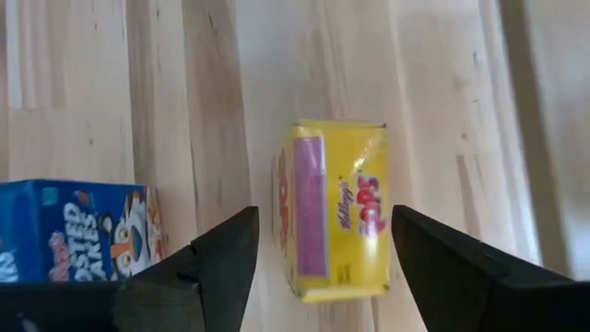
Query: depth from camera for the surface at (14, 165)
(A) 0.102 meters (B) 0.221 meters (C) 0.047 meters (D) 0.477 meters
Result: (B) 0.221 meters
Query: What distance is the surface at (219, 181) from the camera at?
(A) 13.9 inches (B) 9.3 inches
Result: (B) 9.3 inches
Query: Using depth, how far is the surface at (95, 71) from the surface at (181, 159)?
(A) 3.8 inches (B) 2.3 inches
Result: (A) 3.8 inches
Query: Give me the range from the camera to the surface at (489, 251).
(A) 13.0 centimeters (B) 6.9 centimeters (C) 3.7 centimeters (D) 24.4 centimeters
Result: (B) 6.9 centimeters
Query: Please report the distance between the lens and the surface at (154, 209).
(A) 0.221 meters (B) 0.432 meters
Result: (A) 0.221 meters
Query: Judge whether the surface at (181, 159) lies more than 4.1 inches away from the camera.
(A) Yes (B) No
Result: (A) Yes
